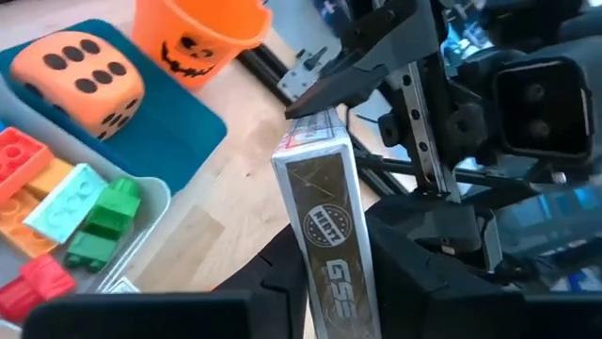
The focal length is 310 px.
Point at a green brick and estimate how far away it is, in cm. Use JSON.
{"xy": [90, 250], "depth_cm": 25.9}
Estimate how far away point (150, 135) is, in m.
0.374
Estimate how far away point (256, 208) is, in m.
0.436
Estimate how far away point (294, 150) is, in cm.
7.4
